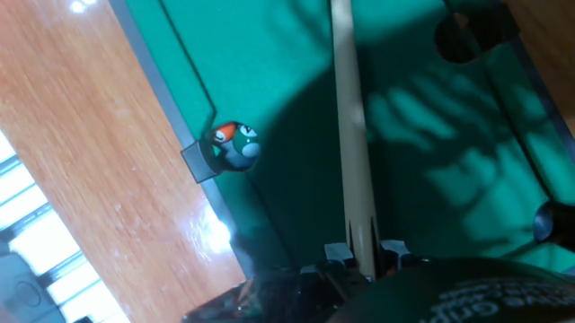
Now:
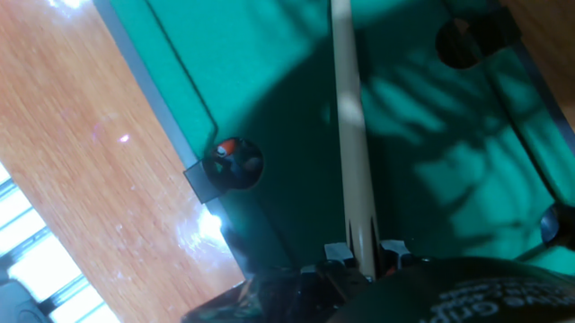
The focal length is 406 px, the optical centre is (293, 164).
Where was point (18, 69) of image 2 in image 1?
[27, 49]
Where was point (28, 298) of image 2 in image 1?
[27, 271]
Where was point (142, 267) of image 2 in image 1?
[138, 247]
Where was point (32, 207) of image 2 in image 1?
[35, 183]
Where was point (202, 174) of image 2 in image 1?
[198, 154]
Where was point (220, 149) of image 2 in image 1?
[219, 134]
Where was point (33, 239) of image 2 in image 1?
[35, 214]
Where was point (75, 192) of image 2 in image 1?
[76, 171]
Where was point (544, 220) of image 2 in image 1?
[537, 219]
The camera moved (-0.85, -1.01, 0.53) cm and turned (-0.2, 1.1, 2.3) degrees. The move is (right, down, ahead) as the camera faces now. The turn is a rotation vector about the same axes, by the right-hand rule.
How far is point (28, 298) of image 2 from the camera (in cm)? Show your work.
In image 1: (27, 271)
Lens distortion: small
Corrected for the turn = (27, 271) rotated by (0.2, -1.1, -2.3) degrees = (21, 282)
Disparity in y = 282 - 298 = -16 px
Pixels from centre = 282 - 164 = 118 px
Depth = (focal length * move down - pixels from centre * move ahead) / disparity = (406 * (-1.01) - 118 * 0.53) / (-16) = (-410.06 - 62.54) / (-16) = -472.6 / (-16) = 29.5 cm
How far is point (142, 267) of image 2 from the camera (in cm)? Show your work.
In image 1: (138, 247)
Lens distortion: small
Corrected for the turn = (138, 247) rotated by (0.2, -1.1, -2.3) degrees = (133, 252)
Disparity in y = 252 - 267 = -15 px
Pixels from centre = 252 - 164 = 88 px
Depth = (focal length * move down - pixels from centre * move ahead) / disparity = (406 * (-1.01) - 88 * 0.53) / (-15) = (-410.06 - 46.64) / (-15) = -456.7 / (-15) = 30.4 cm
